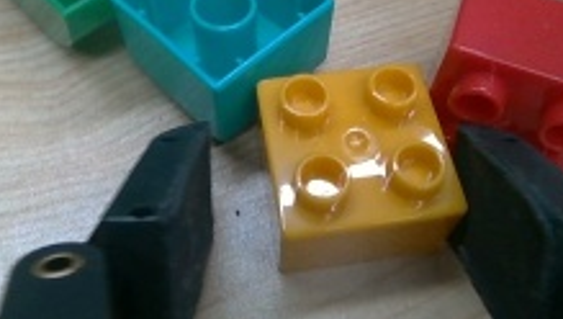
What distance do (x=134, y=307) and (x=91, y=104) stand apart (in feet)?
0.207

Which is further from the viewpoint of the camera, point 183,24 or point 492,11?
point 183,24

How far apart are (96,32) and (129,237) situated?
7.8cm

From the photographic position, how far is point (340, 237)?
0.308 ft

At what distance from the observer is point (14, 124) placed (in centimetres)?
11.9

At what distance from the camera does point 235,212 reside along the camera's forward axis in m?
0.111

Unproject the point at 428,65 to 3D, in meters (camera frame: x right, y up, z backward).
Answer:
(0.034, 0.022, -0.131)

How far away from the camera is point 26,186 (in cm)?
11.2

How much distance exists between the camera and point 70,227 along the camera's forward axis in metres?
0.109

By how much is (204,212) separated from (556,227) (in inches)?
2.00

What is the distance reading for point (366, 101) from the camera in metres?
0.100

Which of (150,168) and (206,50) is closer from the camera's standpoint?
(150,168)

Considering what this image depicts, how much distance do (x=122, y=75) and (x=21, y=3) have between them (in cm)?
3.1

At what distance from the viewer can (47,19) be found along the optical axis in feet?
0.396

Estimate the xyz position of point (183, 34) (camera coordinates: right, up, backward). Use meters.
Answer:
(-0.021, 0.027, -0.118)

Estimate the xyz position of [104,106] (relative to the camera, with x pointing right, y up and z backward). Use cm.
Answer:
(-3.9, 1.2, -12.2)

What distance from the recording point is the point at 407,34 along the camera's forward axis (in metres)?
0.135

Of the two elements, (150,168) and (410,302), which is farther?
(410,302)

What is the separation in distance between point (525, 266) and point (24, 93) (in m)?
0.106

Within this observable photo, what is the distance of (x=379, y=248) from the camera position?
0.101 meters

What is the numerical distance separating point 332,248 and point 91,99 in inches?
2.51
